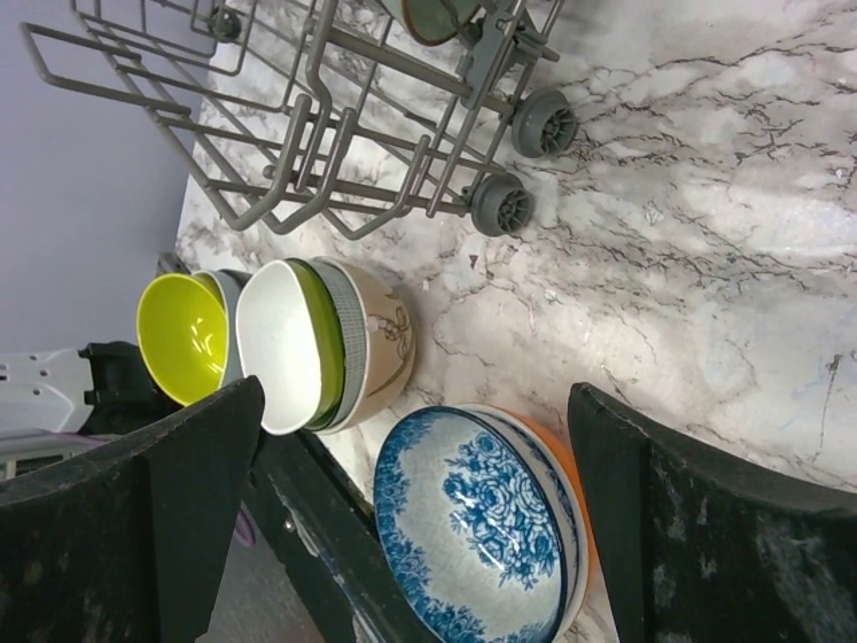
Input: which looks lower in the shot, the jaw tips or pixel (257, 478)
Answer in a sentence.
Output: Pixel (257, 478) is lower in the shot.
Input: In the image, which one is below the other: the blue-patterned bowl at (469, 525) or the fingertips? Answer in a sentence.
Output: The blue-patterned bowl at (469, 525) appears below the fingertips in the image.
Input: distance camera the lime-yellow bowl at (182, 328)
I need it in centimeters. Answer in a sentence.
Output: It's 46.7 cm away.
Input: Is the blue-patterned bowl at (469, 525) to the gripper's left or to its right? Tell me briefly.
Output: The blue-patterned bowl at (469, 525)? right.
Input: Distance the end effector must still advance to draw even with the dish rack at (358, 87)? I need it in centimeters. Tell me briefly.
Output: Roughly 33.8 cm ahead of the tips.
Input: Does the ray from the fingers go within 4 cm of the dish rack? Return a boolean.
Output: False
